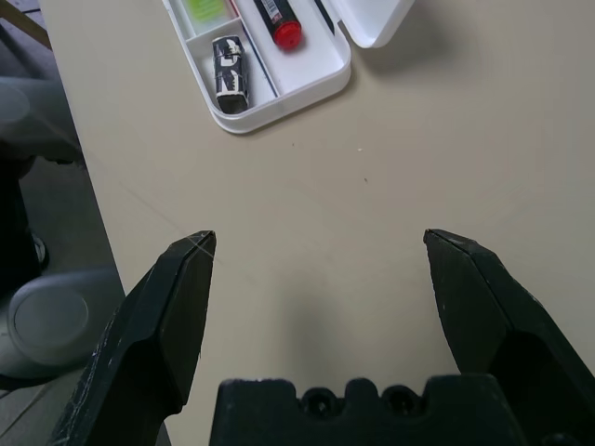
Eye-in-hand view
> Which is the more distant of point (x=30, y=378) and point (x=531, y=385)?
In this photo, of point (x=30, y=378) and point (x=531, y=385), the more distant one is point (x=30, y=378).
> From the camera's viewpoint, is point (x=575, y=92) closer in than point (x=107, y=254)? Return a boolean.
True
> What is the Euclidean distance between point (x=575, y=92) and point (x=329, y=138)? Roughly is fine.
A string stretched from point (x=575, y=92) to point (x=329, y=138) would measure 140 mm.
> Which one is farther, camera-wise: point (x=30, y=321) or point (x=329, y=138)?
Ranking point (x=30, y=321) and point (x=329, y=138) by depth, the farther comes out as point (x=30, y=321).
